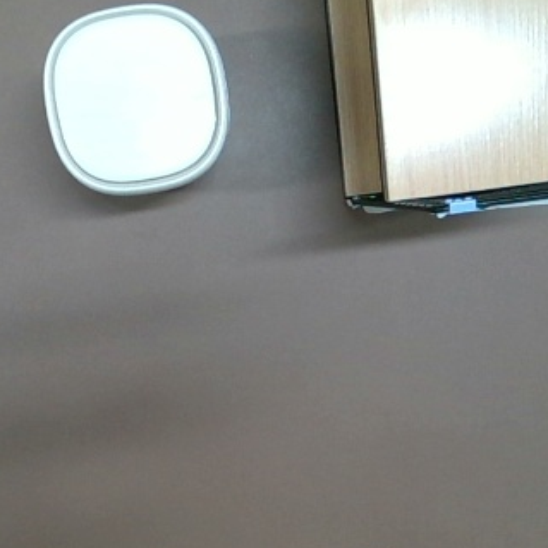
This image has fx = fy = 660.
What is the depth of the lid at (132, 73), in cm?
46.6
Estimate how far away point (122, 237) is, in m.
0.638
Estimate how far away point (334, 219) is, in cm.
63.4
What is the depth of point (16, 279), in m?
0.646
